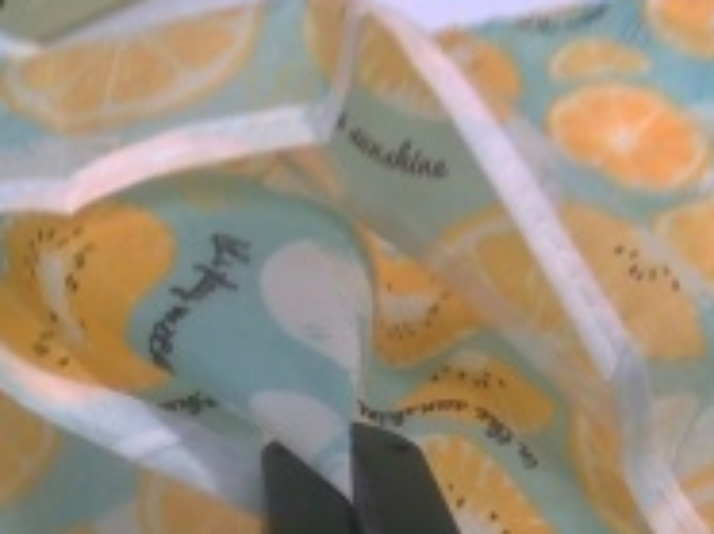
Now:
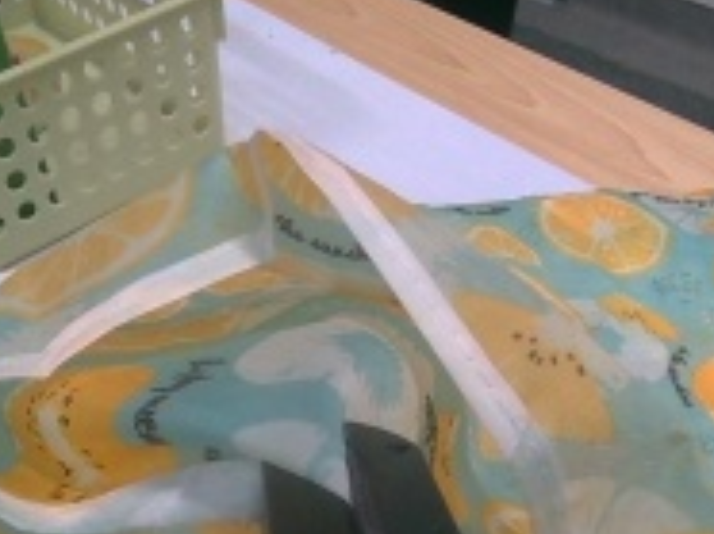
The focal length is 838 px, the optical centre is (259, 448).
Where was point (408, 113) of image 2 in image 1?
out of view
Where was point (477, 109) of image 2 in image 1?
out of view
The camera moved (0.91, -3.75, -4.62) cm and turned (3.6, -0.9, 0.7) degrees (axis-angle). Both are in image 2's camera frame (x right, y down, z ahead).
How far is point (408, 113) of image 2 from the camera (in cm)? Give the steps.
Match in image 1: out of view, so can't triangulate
Estimated depth ≈ 41.4 cm
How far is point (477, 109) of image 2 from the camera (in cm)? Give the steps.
Match in image 1: out of view, so can't triangulate
Estimated depth ≈ 43.3 cm
